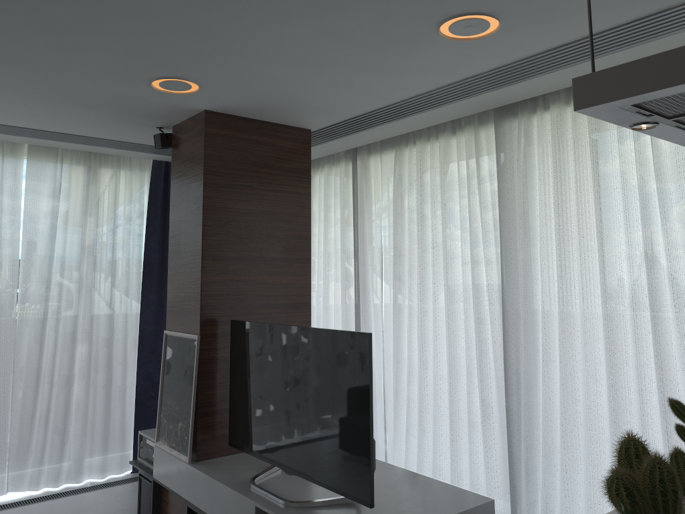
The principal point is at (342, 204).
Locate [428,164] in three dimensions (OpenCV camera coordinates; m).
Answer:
(0.61, -0.28, 4.21)

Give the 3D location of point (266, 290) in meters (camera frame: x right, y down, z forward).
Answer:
(-0.48, 0.54, 3.73)

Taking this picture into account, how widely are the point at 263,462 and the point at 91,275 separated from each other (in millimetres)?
2247

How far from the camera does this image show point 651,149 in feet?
9.73

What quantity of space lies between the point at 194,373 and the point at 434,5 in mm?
2374

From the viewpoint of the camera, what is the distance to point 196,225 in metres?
3.57

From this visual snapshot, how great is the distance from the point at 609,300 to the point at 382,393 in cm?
194

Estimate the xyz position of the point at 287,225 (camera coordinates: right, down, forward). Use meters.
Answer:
(-0.36, 0.14, 3.88)

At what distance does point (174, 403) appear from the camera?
3.56 meters

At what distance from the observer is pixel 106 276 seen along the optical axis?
4.76m

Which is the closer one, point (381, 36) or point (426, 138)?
point (381, 36)

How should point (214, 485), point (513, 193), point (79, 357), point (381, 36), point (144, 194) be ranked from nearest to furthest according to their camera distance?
point (381, 36) < point (214, 485) < point (513, 193) < point (79, 357) < point (144, 194)

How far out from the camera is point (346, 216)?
4.83m

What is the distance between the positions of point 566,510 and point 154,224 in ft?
12.0

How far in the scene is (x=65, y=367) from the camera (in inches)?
177

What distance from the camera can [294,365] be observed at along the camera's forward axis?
2.92 meters

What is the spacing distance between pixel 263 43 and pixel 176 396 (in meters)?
2.18

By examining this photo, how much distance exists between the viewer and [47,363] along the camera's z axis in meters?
4.45

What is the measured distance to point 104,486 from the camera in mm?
4423

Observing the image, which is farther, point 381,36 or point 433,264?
point 433,264

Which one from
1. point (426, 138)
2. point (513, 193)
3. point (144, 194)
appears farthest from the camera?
point (144, 194)

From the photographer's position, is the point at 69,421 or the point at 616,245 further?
the point at 69,421

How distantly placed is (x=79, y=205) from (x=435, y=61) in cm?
321
